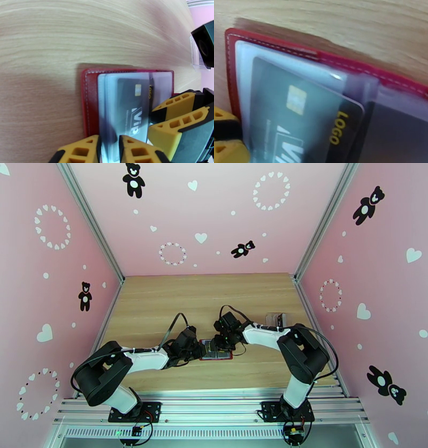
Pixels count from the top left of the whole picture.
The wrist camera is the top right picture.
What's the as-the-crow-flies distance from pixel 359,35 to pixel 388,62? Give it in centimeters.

1.4

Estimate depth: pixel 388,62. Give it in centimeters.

7.2

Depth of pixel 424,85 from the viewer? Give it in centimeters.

6.7

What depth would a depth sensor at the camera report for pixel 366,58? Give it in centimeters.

7.6

